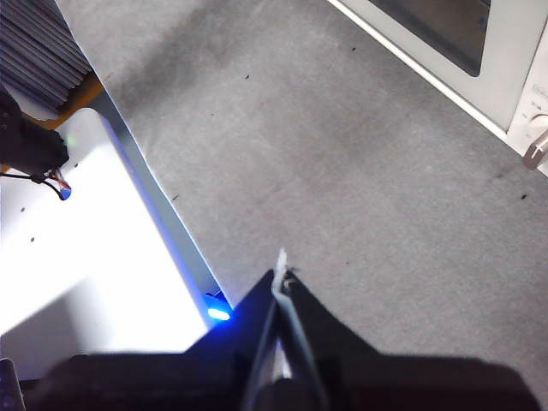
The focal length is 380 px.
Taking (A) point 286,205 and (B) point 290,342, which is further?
(A) point 286,205

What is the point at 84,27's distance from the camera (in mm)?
574

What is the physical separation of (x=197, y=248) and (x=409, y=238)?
0.686 feet

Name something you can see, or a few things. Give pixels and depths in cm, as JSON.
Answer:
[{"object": "table", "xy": [360, 171], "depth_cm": 36.3}]

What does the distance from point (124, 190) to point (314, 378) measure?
0.426 metres

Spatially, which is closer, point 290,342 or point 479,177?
point 290,342

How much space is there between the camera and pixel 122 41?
1.755 feet

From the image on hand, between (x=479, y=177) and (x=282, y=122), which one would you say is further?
(x=282, y=122)

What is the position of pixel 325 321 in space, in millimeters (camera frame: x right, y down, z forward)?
(11, 28, 93)

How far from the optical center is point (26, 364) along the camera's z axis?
42.7 cm

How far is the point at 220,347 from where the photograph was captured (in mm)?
80

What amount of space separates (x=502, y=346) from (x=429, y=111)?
0.673 ft

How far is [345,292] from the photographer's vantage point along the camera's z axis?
0.336 metres

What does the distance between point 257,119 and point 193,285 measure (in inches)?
7.43

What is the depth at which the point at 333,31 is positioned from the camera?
1.380ft

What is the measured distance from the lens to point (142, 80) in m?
0.498

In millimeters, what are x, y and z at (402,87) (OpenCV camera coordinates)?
(117, -113, 374)

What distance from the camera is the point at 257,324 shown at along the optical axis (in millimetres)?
90
